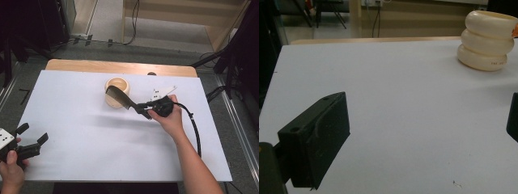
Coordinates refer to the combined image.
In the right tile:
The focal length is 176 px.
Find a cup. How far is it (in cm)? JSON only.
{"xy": [487, 40], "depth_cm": 31.8}
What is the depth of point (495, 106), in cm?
25.1
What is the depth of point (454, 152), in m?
0.18
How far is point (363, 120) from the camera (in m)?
0.20
